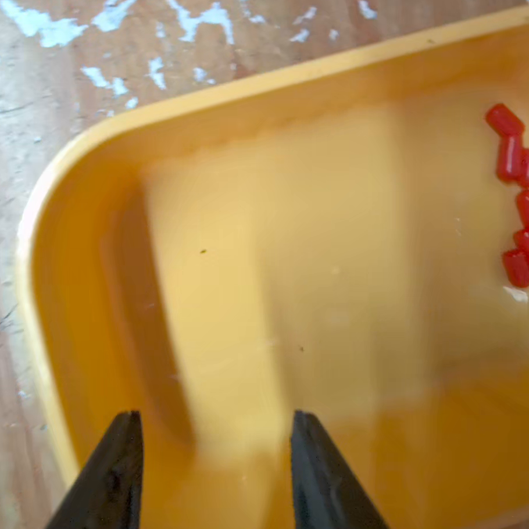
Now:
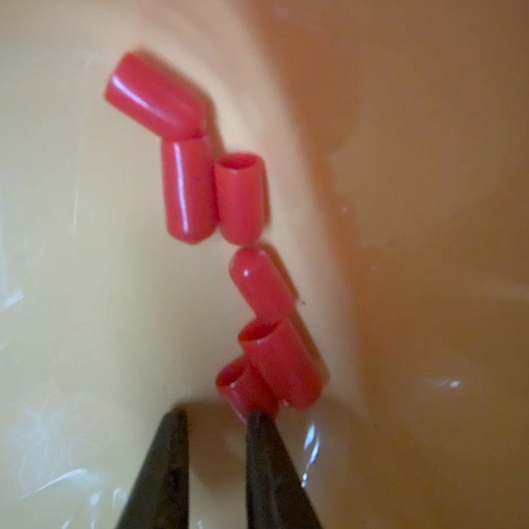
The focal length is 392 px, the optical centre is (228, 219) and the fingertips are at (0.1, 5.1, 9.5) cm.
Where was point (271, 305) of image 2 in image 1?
out of view
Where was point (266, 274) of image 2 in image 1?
out of view
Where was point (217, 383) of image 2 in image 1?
[507, 260]
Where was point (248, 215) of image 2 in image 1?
out of view
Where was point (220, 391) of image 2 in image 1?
[502, 263]
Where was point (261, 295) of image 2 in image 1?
out of view
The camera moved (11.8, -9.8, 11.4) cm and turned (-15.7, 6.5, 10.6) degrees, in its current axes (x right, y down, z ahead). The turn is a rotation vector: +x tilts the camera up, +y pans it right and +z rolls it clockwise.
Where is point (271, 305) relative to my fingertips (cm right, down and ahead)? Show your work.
Same point in image 1: out of view, so can't triangulate
Depth ≈ 8.9 cm
Right of the camera ≈ 1.0 cm
Down from the camera ≈ 1.8 cm
From the fingertips = (right, down, depth) − fingertips = (1.0, 1.8, 8.9) − (0.1, 5.1, 9.5) = (0.9, -3.3, -0.6) cm
Would the fingertips close on that exact spot? no
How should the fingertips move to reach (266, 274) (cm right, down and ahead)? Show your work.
Same point in image 1: out of view, so can't triangulate
Depth ≈ 8.8 cm
Right of the camera = (x − centre x) × depth ÷ focal length = (266 − 228) × 8.8 ÷ 392 = 0.9 cm
Down from the camera = (y − centre y) × depth ÷ focal length = (274 − 219) × 8.8 ÷ 392 = 1.2 cm
From the fingertips = (right, down, depth) − fingertips = (0.9, 1.2, 8.8) − (0.1, 5.1, 9.5) = (0.8, -3.9, -0.7) cm
Would the fingertips close on that exact spot? no
